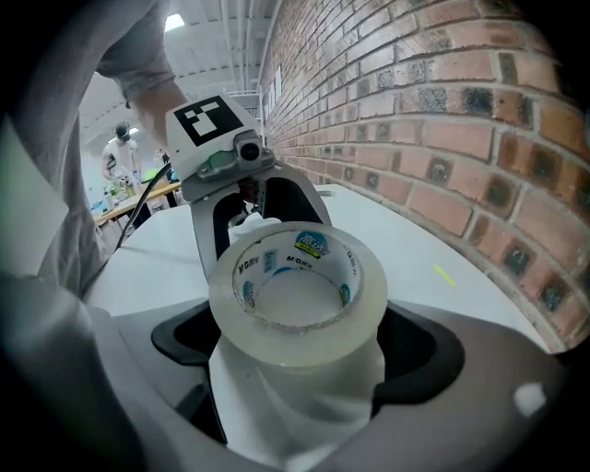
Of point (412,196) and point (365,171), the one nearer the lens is point (412,196).
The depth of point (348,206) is 0.286 metres.
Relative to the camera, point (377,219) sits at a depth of 0.235 metres.
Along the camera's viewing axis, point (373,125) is 0.245 metres out.
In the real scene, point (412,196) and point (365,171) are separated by 0.142 metres, point to point.
